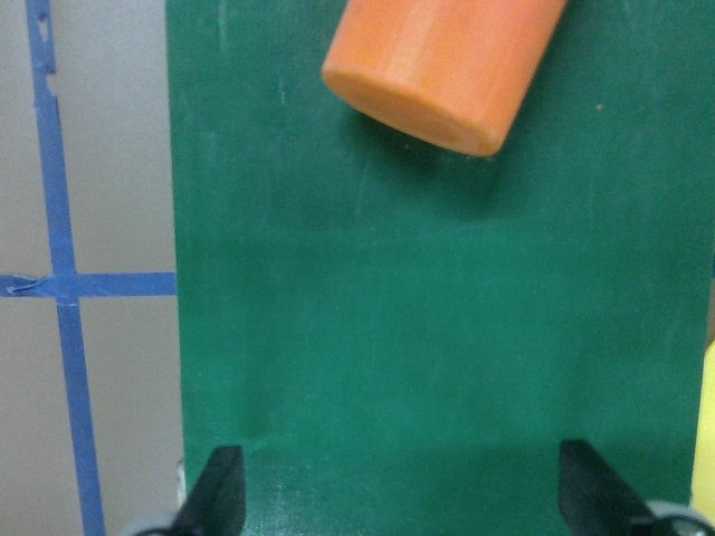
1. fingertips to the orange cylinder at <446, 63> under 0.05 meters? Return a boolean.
False
